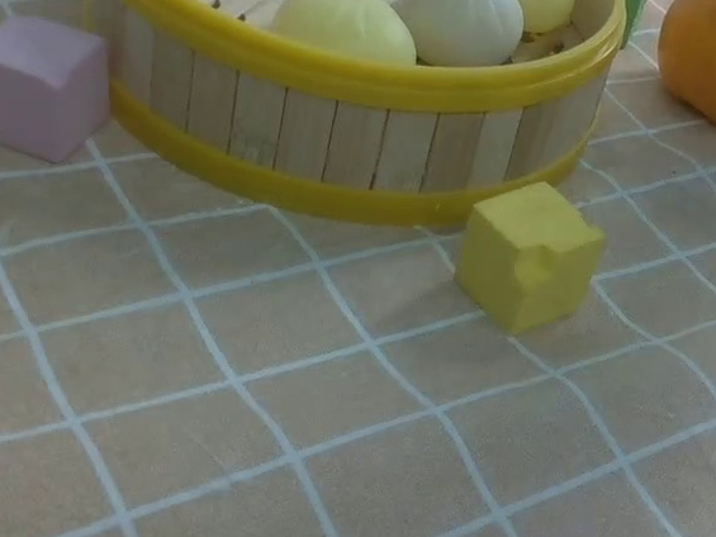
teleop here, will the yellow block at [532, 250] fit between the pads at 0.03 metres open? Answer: No.
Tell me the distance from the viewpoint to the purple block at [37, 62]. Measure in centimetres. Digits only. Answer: 39.4
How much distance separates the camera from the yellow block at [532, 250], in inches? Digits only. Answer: 15.2
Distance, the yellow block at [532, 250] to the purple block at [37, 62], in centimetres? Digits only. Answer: 18.2
